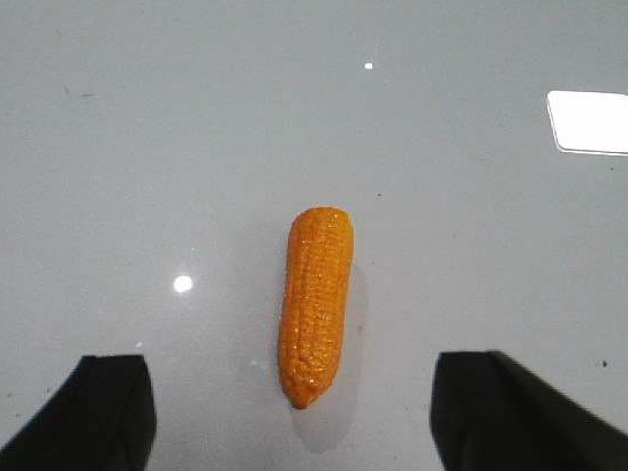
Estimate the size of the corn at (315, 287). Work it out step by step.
True span ≈ 12.8 cm
Opposite edges: (304, 406), (324, 208)
Span in the image = √((324 − 304)² + (406 − 208)²) = 199 px
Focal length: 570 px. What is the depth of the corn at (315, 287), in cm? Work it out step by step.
Depth = focal length × true span ÷ span in the image = 570 × 12.8 ÷ 199 = 36.7 cm
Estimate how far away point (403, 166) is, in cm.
45.7
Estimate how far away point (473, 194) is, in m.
0.438
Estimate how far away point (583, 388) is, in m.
0.347
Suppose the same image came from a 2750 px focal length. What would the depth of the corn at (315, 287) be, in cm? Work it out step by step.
Depth = focal length × true span ÷ span in the image = 2750 × 12.8 ÷ 199 = 176.9 cm
